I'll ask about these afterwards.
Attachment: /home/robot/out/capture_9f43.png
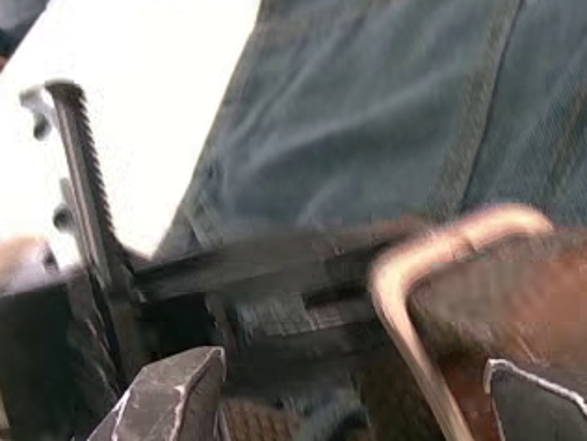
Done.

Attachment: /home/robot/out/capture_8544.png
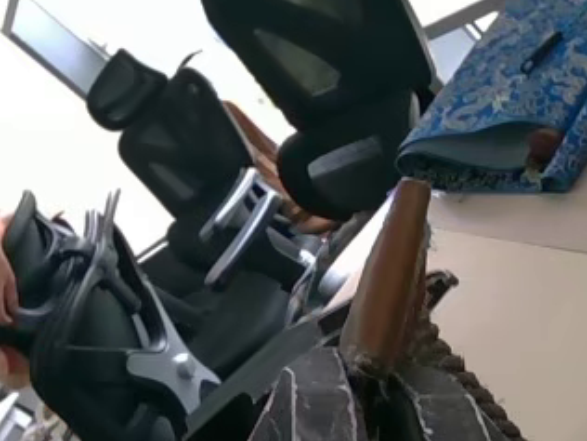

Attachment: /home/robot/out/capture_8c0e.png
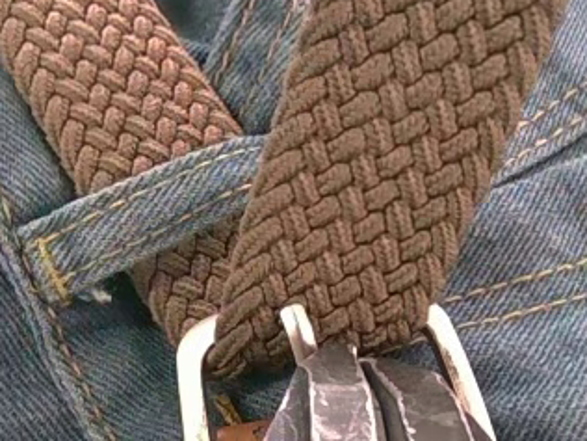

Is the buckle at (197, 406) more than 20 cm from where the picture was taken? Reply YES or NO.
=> NO.
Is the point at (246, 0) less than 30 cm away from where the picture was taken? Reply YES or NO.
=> YES.
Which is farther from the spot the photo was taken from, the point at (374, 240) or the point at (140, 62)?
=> The point at (140, 62).
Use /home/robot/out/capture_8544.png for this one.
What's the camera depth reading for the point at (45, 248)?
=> 125.3 cm.
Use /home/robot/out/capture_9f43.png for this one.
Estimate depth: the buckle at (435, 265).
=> 12.8 cm.
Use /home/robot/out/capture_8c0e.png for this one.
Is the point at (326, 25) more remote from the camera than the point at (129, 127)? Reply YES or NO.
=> NO.
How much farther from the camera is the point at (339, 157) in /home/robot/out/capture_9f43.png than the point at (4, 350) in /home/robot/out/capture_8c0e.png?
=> 17.6 cm.
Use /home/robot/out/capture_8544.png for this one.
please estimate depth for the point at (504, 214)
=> 51.5 cm.
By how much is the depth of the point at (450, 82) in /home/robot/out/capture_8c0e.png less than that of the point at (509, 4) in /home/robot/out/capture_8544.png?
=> 55.2 cm.
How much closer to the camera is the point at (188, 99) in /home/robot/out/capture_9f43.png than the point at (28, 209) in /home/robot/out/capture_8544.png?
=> 83.5 cm.
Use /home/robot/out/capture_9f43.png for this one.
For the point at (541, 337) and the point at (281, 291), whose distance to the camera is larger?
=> The point at (281, 291).
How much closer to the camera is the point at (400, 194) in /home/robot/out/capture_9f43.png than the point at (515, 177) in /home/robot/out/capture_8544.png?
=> 26.9 cm.
